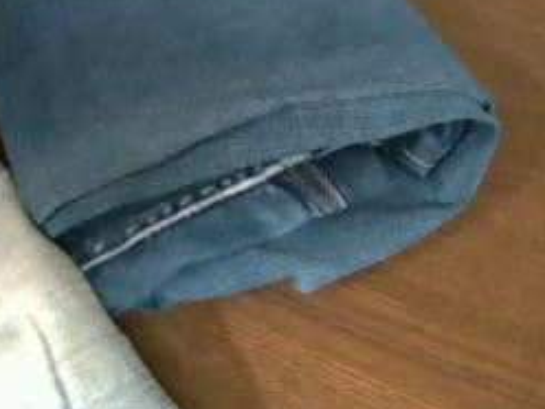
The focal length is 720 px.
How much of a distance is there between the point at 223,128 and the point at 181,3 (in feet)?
0.242

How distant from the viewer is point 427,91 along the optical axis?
27.8cm

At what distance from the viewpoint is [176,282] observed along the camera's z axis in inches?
11.65

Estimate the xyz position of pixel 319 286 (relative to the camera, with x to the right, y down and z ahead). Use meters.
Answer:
(0.021, 0.036, 0.312)

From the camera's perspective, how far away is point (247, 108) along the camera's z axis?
0.274 metres

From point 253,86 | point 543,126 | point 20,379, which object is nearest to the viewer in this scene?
point 20,379

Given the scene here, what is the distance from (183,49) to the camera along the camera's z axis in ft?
0.985

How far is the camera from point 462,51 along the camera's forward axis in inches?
14.44

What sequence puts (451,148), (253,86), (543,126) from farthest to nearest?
(543,126)
(451,148)
(253,86)

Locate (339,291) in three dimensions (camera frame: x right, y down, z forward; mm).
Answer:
(30, 38, 310)

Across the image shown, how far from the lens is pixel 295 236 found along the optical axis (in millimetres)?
295

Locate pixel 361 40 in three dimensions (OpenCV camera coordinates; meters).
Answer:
(0.036, -0.066, 0.293)

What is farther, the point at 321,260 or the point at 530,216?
the point at 530,216

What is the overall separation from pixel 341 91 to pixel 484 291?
0.109m

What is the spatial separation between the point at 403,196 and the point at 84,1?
16.3 cm

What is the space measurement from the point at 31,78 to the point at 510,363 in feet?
0.770

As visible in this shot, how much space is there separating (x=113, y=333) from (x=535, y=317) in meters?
0.176

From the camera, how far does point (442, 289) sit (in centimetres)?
30.8

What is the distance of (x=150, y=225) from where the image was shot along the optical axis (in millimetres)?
283

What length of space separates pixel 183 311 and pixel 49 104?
0.335 ft

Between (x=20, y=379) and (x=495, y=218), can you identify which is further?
(x=495, y=218)

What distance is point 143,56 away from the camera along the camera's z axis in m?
0.302

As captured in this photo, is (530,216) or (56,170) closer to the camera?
(56,170)
